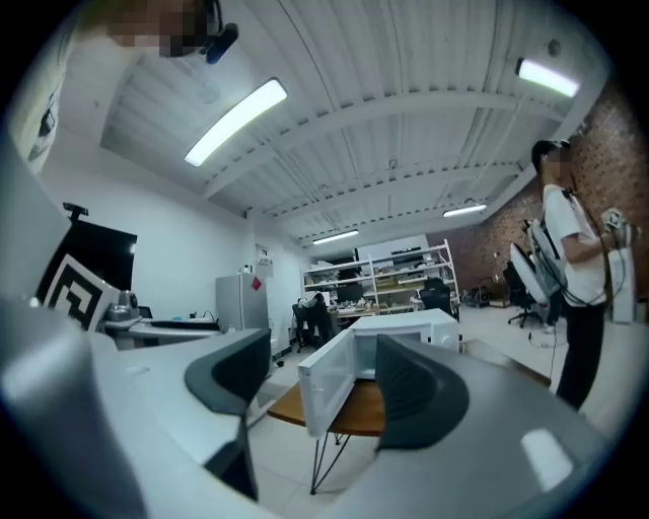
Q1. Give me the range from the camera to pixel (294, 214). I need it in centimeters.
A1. 384.0 cm

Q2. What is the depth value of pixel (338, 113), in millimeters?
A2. 1732 mm

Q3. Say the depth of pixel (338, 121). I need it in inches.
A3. 69.8 in

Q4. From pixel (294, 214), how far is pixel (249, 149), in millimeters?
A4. 1941 mm

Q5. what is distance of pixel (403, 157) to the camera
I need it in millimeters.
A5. 2536 mm

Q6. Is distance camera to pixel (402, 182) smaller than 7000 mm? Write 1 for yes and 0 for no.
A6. 1

